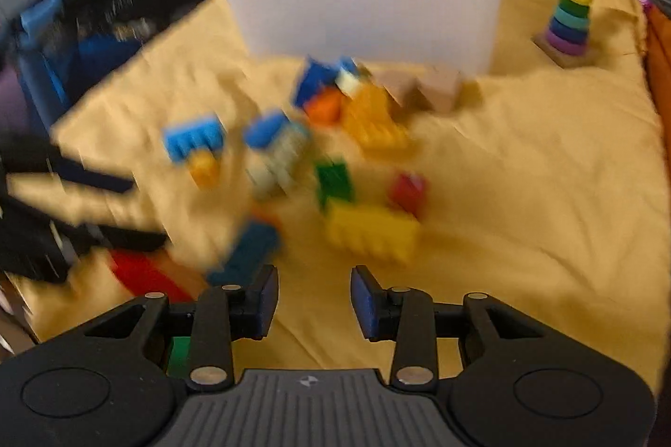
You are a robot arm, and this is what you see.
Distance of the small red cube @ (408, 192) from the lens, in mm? 195 mm
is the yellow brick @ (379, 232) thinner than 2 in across Yes
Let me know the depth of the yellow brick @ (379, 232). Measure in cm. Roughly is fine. 18 cm
